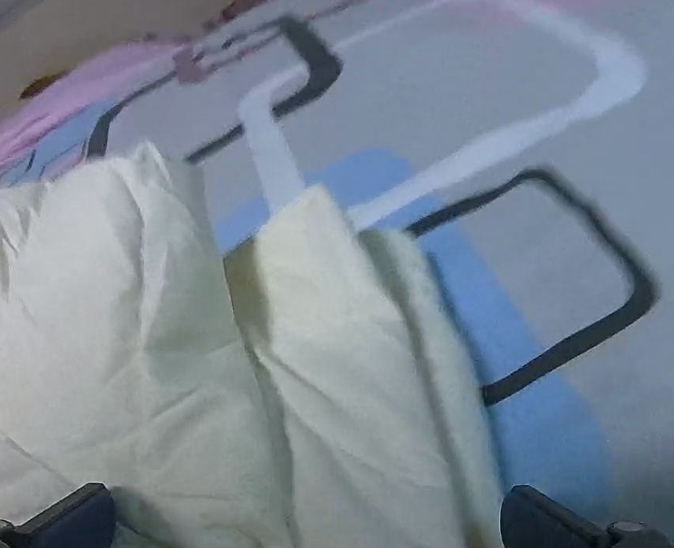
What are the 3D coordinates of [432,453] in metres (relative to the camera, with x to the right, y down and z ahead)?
(0.027, 0.050, 0.157)

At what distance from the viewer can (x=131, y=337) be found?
15.1 cm

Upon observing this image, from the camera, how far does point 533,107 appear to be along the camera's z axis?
12.94 inches

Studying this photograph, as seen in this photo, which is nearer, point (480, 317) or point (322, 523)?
point (322, 523)

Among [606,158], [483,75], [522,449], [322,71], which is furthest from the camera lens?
[322,71]

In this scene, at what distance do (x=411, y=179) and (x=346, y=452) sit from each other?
0.195 m

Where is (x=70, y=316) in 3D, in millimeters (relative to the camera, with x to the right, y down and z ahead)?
(-75, 11, 154)

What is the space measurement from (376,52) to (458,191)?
0.210 m

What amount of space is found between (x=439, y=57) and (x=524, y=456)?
12.42 inches

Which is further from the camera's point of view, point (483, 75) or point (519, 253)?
point (483, 75)

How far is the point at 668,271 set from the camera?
0.717 ft

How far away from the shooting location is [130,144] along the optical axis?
52.1 centimetres

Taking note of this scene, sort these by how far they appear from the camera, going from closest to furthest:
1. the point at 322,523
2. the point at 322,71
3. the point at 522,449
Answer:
the point at 322,523 < the point at 522,449 < the point at 322,71

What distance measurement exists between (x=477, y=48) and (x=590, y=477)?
32.6 centimetres

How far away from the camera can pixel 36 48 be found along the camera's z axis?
166.8cm

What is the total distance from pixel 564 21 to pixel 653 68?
0.100 meters

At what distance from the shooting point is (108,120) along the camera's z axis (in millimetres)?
598

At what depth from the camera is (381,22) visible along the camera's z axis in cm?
50.0

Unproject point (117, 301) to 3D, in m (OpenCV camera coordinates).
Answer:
(-0.060, 0.007, 0.154)

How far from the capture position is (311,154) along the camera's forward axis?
1.238 feet

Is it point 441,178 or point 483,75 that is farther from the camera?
point 483,75

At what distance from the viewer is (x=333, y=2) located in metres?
0.585

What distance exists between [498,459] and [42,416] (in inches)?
5.81
